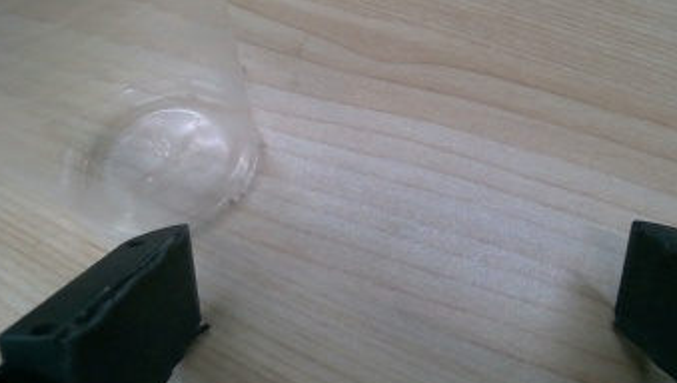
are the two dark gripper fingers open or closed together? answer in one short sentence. the gripper fingers are open, with a wide gap between them.
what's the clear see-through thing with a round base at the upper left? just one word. cup
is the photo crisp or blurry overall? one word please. blurry
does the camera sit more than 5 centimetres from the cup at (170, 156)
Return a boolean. True
